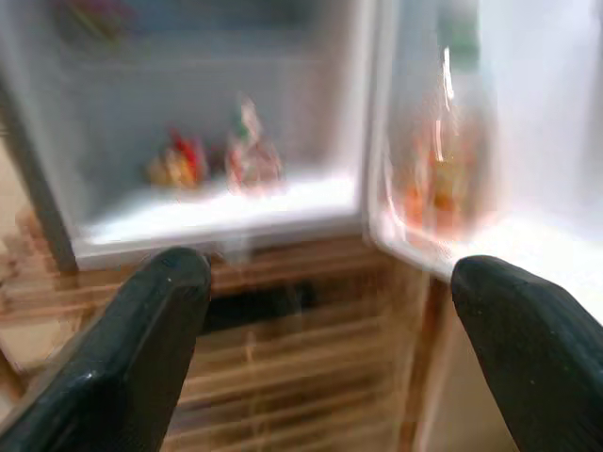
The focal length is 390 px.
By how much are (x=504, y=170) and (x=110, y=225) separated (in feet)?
1.427

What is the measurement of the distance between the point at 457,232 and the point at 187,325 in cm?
31.9

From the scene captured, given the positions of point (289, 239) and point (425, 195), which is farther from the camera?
point (289, 239)

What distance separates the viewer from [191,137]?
59.2 cm

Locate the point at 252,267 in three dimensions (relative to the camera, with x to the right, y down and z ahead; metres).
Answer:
(-0.067, 0.055, 0.497)

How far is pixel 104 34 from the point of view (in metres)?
0.454

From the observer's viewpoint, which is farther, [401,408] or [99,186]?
[401,408]

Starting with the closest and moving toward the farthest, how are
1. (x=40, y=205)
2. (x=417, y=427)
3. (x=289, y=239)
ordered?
(x=40, y=205) → (x=289, y=239) → (x=417, y=427)

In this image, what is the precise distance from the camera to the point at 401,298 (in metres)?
0.614

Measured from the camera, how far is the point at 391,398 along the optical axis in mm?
750

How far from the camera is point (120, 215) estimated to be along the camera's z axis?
481mm

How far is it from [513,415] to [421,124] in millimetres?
305

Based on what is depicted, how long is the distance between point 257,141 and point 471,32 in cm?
28.6

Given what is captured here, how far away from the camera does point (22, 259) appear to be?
1.537 ft

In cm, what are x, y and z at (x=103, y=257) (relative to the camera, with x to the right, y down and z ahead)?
(-23.8, 3.8, 45.0)

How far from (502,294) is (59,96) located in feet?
1.553

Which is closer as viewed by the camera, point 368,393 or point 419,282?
point 419,282

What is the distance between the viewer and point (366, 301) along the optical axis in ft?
2.150

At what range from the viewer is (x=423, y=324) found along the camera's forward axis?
1.940 ft

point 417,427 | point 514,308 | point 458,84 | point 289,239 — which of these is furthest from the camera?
point 417,427

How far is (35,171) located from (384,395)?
696 millimetres

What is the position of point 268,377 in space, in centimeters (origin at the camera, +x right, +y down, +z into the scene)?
(-5.7, 24.2, 60.8)

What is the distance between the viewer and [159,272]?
7.5 centimetres
